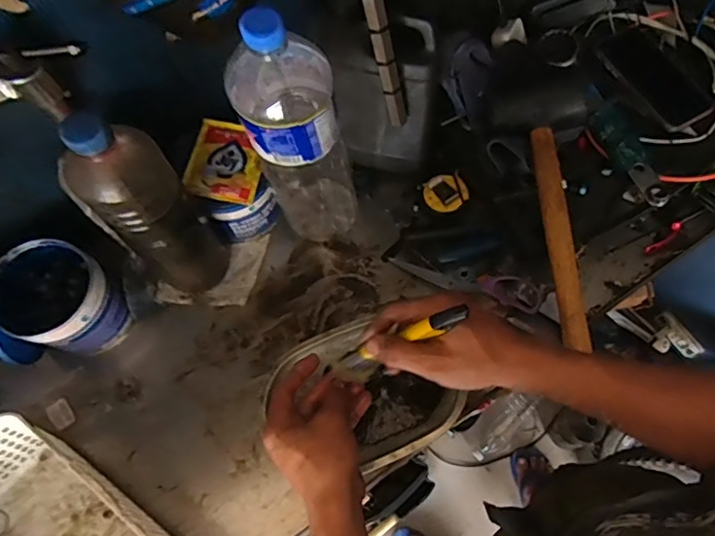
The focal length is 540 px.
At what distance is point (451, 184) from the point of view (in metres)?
0.672

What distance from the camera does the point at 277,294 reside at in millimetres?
674

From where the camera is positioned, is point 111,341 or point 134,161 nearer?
point 134,161

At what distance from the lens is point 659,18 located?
68.3 cm

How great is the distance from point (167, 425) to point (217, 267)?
180mm

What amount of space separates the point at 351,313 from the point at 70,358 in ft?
1.039

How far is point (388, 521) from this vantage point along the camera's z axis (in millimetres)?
829

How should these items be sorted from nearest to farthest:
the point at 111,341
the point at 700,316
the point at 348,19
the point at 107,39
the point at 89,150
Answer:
the point at 89,150 → the point at 107,39 → the point at 348,19 → the point at 111,341 → the point at 700,316

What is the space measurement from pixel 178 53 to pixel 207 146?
9.6 cm

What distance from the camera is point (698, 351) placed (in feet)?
3.507

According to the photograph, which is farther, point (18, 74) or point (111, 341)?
point (111, 341)

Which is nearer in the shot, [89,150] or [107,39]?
[89,150]

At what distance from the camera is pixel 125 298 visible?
0.650 meters

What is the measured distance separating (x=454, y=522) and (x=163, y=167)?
1.153 m

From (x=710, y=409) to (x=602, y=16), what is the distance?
1.732 ft

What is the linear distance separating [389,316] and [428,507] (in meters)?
1.032

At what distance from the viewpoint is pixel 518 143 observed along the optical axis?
24.16 inches

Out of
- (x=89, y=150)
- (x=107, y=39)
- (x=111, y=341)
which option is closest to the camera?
(x=89, y=150)

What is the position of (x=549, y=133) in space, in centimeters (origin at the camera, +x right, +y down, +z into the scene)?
(22.0, -15.3, 59.7)

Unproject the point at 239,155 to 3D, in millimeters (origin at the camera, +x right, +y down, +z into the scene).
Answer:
(-124, -124, 638)

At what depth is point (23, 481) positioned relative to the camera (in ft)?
2.040

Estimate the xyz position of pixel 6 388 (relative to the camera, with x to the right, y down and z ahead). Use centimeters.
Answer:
(-38.4, 13.7, 68.5)

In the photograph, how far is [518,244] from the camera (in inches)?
24.46
